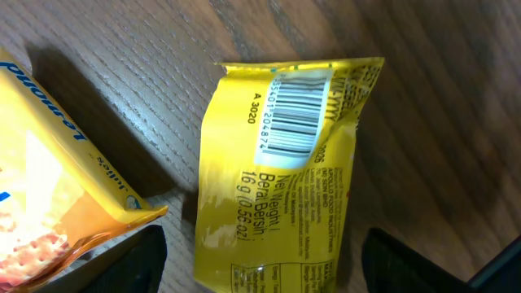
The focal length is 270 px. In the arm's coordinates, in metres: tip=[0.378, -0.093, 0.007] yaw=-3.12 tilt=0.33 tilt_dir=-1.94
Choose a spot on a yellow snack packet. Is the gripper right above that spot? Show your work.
Yellow snack packet: at (281, 120)
Where the gripper would land: (259, 240)
Gap right in the picture ≈ 0.004 m
Gap up in the picture ≈ 0.044 m
Picture right, in the arm's axes = (cos(yaw), sin(yaw)) = (cos(-3.12), sin(-3.12)) = (-1.000, -0.022)
Picture up, in the arm's axes = (-sin(yaw), cos(yaw)) = (0.022, -1.000)
Move = gap right * picture right + gap up * picture up = 0.004 * (-1.000, -0.022) + 0.044 * (0.022, -1.000) = (-0.003, -0.044) m
New position = tip + move = (0.378, -0.093) + (-0.003, -0.044) = (0.375, -0.137) m
Distance to move = sqrt((-0.003)^2 + (-0.044)^2) = 0.044 m
Lined up (within 0.02 m)? 0.044 >= 0.02, so no
